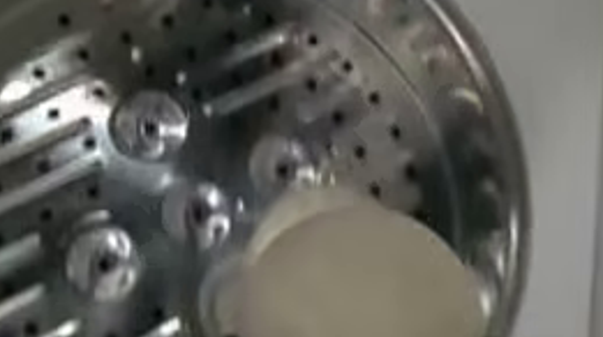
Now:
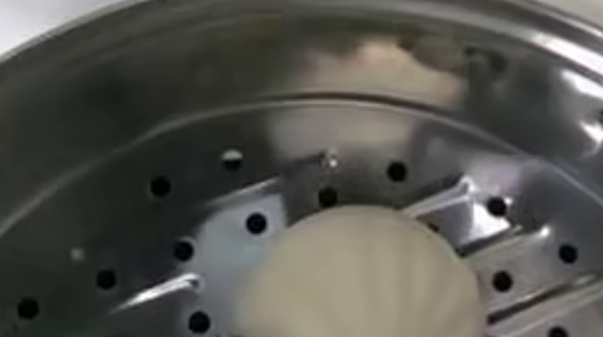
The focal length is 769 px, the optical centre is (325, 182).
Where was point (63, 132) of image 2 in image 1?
out of view
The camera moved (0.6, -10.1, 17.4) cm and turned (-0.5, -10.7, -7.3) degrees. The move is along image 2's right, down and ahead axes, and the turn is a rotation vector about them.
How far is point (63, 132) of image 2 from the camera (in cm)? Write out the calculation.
Match in image 1: out of view, so can't triangulate
Estimated depth ≈ 21.3 cm
